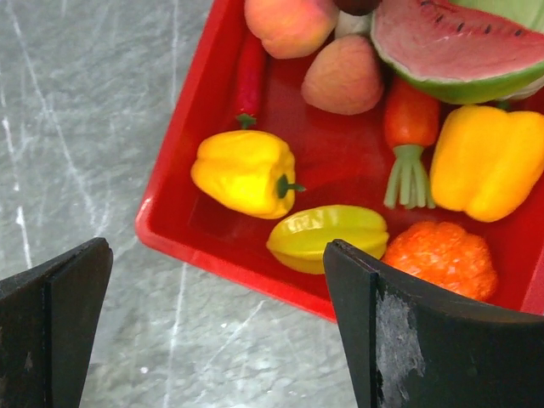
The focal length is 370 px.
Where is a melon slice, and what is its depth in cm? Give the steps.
Location: (467, 54)
Edges: (371, 29), (538, 79)
Apparent span = √((538 − 371)² + (79 − 29)²) = 174 px
Real span ≈ 11.6 cm
Distance = focal length × real span ÷ apparent span = 370 × 11.6 ÷ 174 = 24.7 cm
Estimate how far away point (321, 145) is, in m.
0.346
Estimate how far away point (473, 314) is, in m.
0.068
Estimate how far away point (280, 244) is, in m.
0.308
